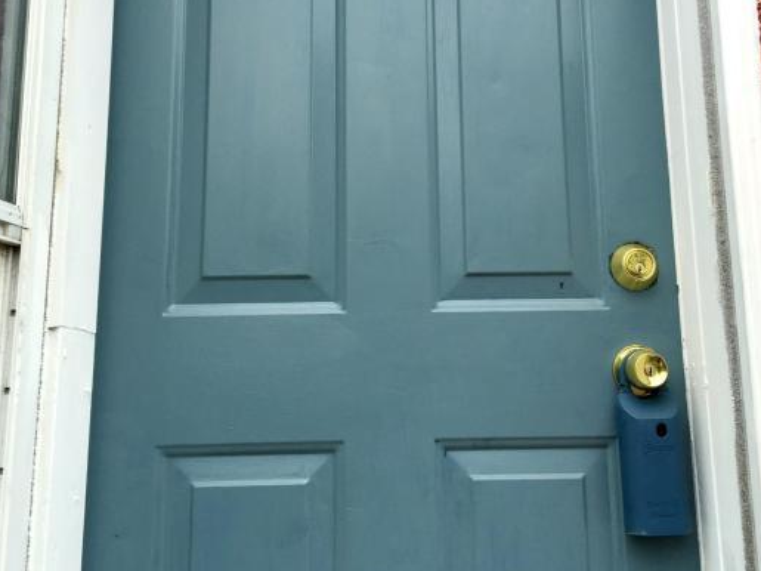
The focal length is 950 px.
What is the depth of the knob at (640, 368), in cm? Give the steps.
Opposite edges: (612, 370), (669, 370)
Actual size ≈ 7.4 cm
Apparent size = 669 - 612 = 57 px
Depth = focal length × actual size / apparent size = 950 × 7.4 / 57 = 123.3 cm
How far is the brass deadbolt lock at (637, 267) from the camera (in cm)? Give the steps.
Opposite edges: (608, 266), (658, 266)
Actual size ≈ 6.8 cm
Apparent size = 658 - 608 = 50 px
Depth = focal length × actual size / apparent size = 950 × 6.8 / 50 = 129.2 cm
